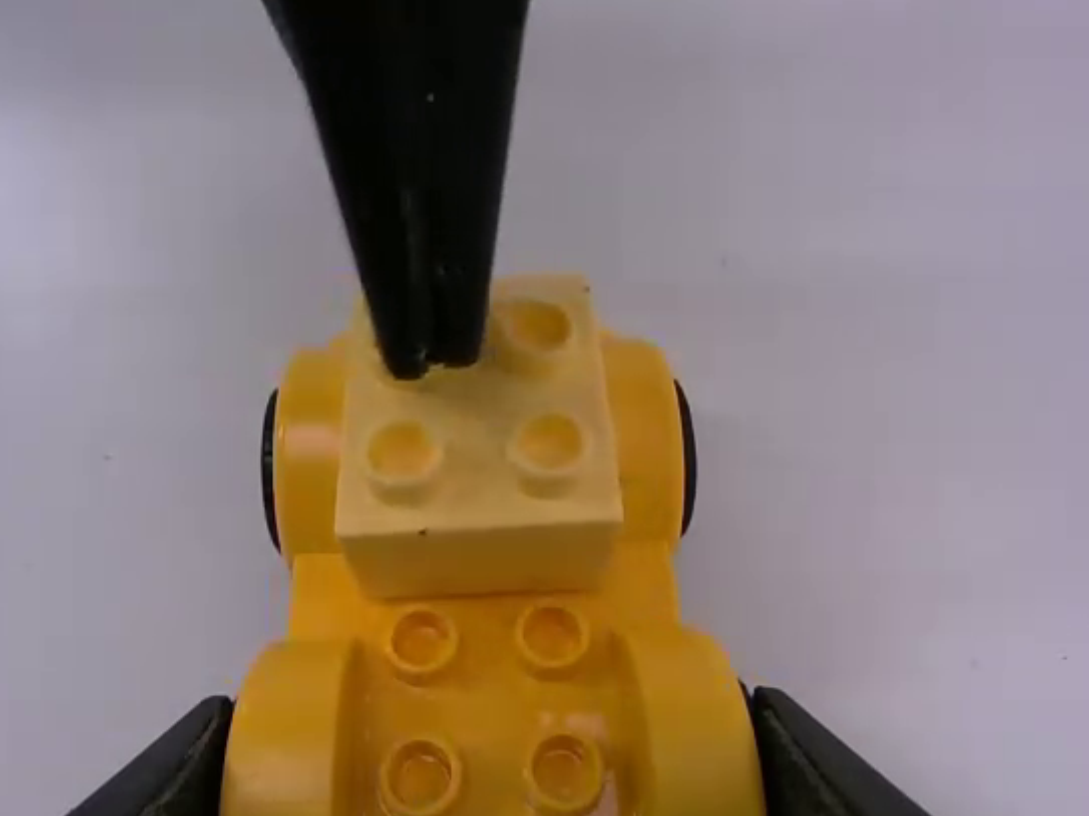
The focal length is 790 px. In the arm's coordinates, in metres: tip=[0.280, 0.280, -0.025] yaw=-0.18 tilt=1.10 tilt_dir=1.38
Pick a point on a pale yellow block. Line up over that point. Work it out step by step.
Pale yellow block: pixel (482, 414)
Spot straight below the gripper: (497, 740)
Offset right in the image ≈ -0.002 m
Offset up in the image ≈ 0.028 m
Image right, in the arm's axes = (cos(yaw), sin(yaw)) = (cos(-0.18), sin(-0.18)) = (0.984, -0.179)
Image up, in the arm's axes = (-sin(yaw), cos(yaw)) = (0.179, 0.984)
Move = offset right · image right + offset up · image up = -0.002 · (0.984, -0.179) + 0.028 · (0.179, 0.984) = (0.003, 0.028) m
Target = tip + move = (0.280, 0.280) + (0.003, 0.028) = (0.283, 0.308) m
Distance to move = √(0.003² + 0.028²) = 0.028 m
Lined up already (within 0.02 m)? 0.028 ≥ 0.02, so no
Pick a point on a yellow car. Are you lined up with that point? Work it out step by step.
Yellow car: pixel (490, 598)
Spot straight below the gripper: (497, 740)
Offset right in the image ≈ -0.001 m
Offset up in the image ≈ 0.014 m
Image right, in the arm's axes = (cos(yaw), sin(yaw)) = (cos(-0.18), sin(-0.18)) = (0.984, -0.179)
Image up, in the arm's axes = (-sin(yaw), cos(yaw)) = (0.179, 0.984)
Move = offset right · image right + offset up · image up = -0.001 · (0.984, -0.179) + 0.014 · (0.179, 0.984) = (0.002, 0.014) m
Target = tip + move = (0.280, 0.280) + (0.002, 0.014) = (0.282, 0.294) m
Distance to move = √(0.002² + 0.014²) = 0.014 m
Lined up (within 0.02 m)? 0.014 < 0.02, so yes
